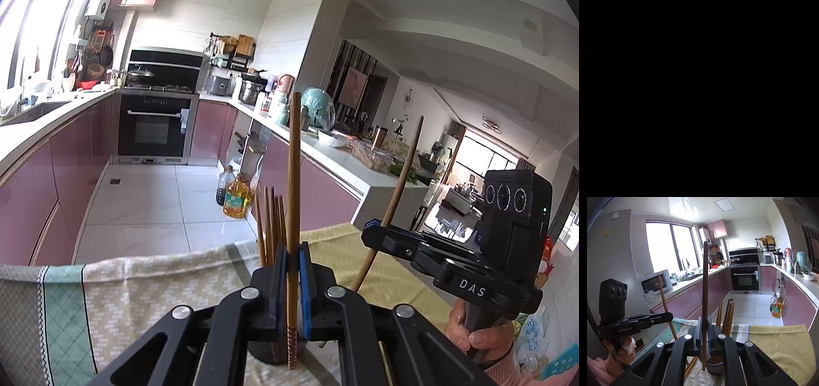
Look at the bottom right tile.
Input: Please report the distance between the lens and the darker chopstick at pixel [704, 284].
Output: 9.7 centimeters
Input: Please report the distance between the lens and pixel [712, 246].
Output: 256.0 centimeters
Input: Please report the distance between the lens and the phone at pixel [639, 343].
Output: 36.4 centimeters
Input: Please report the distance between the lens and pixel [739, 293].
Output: 243.0 centimeters
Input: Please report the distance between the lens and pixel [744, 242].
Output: 211.4 centimeters
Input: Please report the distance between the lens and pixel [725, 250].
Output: 251.0 centimeters
